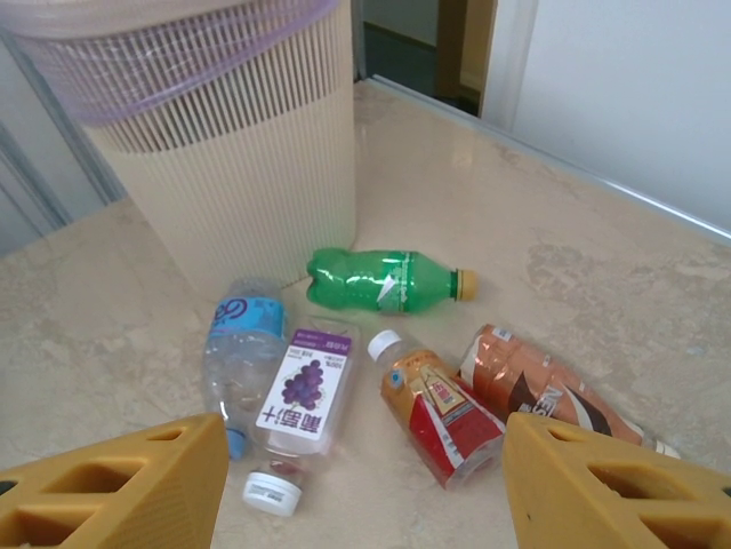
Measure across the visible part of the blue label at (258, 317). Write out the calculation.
Real span ≈ 6.2 cm
Opposite edges: (215, 317), (284, 318)
Span in pixels = √((284 - 215)² + (318 - 317)²) = 69 px
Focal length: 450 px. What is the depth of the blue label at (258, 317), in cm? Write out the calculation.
Distance from the camera = focal length × real span / span in pixels = 450 × 6.2 / 69 = 40.4 cm
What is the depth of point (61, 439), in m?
0.39
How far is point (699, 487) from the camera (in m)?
0.06
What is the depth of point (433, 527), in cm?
32.5
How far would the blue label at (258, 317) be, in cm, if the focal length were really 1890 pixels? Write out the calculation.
Distance from the camera = focal length × real span / span in pixels = 1890 × 6.2 / 69 = 169.8 cm
